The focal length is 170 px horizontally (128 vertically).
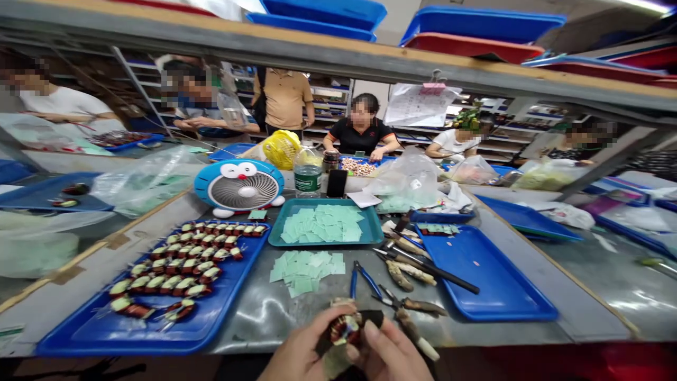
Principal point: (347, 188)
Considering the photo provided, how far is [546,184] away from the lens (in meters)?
0.834

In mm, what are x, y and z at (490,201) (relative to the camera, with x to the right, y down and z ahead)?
(716, 87, 836)

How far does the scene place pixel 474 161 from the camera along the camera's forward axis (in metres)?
0.798

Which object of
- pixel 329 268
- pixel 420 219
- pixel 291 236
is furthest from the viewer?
pixel 420 219

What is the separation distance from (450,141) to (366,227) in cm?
137.1

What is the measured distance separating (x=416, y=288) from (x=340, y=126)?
1.306 meters

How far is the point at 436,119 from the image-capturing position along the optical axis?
36.2cm

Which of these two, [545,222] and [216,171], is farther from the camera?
[545,222]

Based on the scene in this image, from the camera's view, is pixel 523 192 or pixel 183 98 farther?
pixel 183 98

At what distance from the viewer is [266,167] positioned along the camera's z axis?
0.530 meters

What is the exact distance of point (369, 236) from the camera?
1.770ft

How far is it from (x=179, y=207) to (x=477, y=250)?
0.954 metres

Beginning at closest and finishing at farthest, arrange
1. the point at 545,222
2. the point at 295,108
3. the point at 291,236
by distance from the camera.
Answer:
the point at 291,236 < the point at 545,222 < the point at 295,108

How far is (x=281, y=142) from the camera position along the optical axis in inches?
29.68

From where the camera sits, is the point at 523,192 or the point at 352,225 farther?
the point at 523,192

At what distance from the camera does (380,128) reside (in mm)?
1257

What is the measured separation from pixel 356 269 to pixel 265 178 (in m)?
0.447

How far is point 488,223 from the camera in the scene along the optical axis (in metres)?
0.609

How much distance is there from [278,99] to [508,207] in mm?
1864

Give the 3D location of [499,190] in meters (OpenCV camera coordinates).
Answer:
(0.743, 0.012, 0.818)

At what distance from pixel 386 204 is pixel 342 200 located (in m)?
0.174

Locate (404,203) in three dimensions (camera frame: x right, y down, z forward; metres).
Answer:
(0.213, 0.077, 0.624)

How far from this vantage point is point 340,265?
1.498 ft
